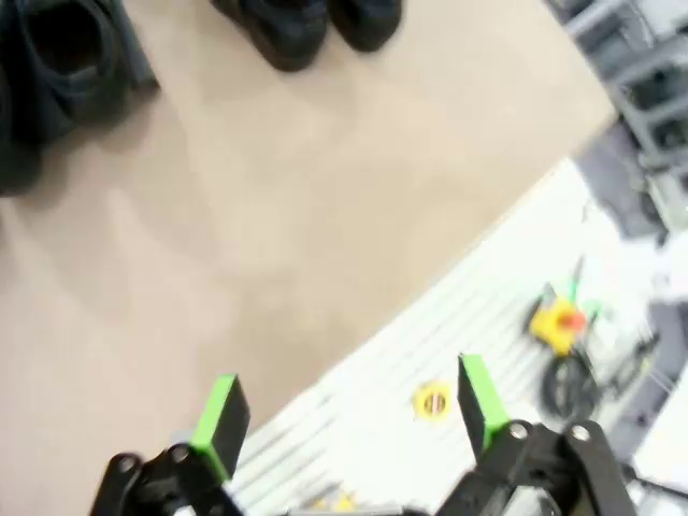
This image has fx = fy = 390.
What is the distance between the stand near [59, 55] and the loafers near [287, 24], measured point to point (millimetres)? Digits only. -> 228
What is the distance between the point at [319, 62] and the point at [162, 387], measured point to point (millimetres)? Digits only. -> 414
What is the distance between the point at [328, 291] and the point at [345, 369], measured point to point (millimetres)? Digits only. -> 188
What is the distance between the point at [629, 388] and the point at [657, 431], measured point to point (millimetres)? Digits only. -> 130
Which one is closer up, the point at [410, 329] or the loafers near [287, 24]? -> loafers near [287, 24]
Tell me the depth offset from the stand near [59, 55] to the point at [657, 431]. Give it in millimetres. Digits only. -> 364
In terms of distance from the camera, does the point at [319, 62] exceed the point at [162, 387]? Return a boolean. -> True
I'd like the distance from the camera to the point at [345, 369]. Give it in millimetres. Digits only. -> 556
